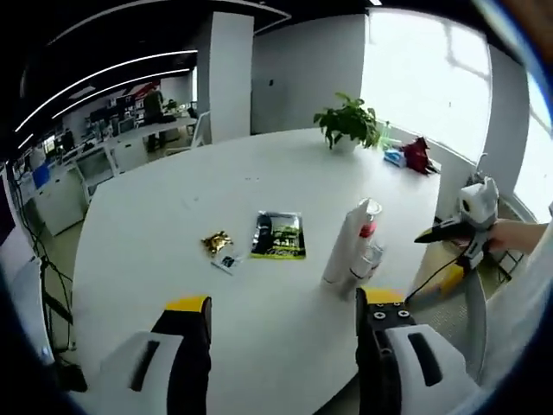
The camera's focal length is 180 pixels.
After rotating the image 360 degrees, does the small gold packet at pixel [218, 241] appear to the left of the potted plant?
yes
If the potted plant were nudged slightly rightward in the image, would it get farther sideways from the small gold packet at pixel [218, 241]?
yes
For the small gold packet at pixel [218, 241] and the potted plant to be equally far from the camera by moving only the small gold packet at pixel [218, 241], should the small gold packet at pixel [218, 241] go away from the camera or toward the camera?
away from the camera
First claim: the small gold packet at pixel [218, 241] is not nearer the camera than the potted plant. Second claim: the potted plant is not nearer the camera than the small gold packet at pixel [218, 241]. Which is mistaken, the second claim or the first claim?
the first claim
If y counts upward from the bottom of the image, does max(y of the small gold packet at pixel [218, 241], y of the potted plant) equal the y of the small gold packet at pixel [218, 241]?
no
